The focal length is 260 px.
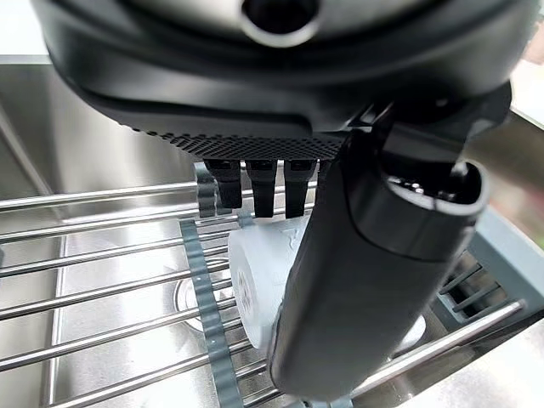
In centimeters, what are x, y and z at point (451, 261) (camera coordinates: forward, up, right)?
(6.5, -1.2, 4.2)

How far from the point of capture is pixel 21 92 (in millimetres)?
238

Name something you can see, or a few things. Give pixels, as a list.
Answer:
- mug (254,288)

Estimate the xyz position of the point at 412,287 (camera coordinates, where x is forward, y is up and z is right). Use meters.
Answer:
(0.068, -0.019, 0.034)

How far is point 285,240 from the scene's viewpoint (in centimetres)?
14.6

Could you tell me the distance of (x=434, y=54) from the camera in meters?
0.04

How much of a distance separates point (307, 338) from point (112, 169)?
13.14 inches

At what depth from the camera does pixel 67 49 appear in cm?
4.7

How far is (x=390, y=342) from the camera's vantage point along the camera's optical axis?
82 mm

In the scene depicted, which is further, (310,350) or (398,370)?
(398,370)

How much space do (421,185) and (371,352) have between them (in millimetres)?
59

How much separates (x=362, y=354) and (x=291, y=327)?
0.03 meters

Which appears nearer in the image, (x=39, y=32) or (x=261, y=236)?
(x=261, y=236)

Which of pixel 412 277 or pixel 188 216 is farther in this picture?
pixel 188 216

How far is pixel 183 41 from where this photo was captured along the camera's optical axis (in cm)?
4.5

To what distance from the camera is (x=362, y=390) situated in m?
0.12

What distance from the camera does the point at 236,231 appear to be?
0.15m

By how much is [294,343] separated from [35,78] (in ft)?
1.09
